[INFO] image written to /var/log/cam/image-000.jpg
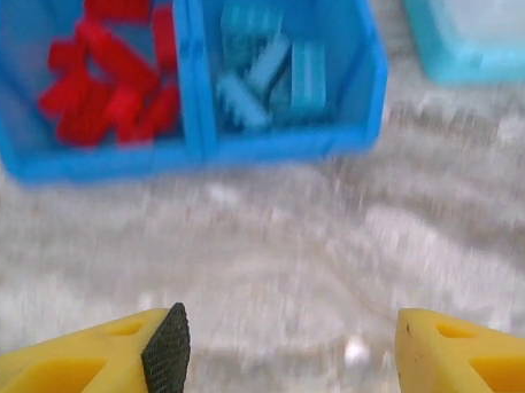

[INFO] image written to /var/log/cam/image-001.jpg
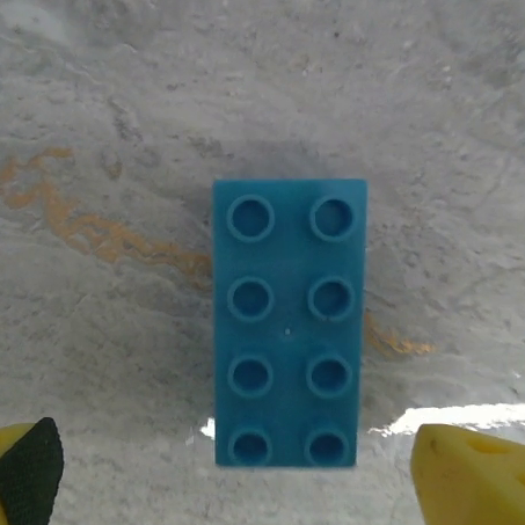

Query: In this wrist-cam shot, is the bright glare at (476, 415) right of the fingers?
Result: yes
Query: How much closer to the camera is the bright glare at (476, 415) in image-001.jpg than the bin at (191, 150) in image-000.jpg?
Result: 9.8 in
